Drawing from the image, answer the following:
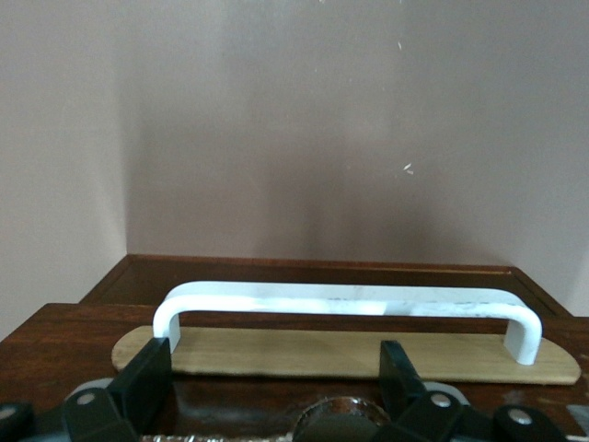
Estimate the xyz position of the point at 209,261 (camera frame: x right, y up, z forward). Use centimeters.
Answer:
(-7.6, -3.2, 30.8)

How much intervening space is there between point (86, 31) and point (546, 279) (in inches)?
16.63

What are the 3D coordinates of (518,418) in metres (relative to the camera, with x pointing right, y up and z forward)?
(0.060, -0.052, 0.095)

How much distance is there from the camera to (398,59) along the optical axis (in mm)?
252

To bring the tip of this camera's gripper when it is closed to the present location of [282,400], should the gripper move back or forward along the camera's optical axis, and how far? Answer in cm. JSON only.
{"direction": "back", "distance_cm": 2.0}

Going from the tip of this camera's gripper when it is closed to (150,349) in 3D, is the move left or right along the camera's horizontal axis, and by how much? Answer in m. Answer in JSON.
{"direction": "left", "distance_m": 0.047}

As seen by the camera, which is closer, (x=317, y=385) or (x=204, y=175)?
(x=317, y=385)

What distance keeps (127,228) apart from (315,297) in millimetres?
229

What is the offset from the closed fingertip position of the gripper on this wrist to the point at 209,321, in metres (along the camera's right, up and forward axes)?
(-0.035, 0.012, 0.021)

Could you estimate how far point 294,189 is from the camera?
291 millimetres

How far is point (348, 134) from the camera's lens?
0.273 metres

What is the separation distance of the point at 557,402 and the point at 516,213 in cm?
18.9

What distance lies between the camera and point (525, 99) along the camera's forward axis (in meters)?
0.261

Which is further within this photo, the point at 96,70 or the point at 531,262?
the point at 531,262

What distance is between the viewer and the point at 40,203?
29.8cm

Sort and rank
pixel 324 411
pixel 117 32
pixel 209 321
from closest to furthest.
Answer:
pixel 324 411
pixel 209 321
pixel 117 32

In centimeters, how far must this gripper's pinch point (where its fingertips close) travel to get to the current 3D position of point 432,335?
7.8

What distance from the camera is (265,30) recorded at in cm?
24.6

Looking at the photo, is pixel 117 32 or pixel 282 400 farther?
pixel 117 32

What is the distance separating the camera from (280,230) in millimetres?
305

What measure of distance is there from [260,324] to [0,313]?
1.033ft

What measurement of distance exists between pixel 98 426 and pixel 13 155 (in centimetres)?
28.3

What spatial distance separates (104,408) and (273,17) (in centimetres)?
24.4

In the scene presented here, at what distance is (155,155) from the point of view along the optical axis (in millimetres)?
282

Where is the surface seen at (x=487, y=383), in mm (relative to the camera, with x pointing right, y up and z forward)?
(82, -68, 152)

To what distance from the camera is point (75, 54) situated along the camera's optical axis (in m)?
0.254

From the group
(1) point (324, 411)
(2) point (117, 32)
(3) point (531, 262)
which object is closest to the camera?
(1) point (324, 411)
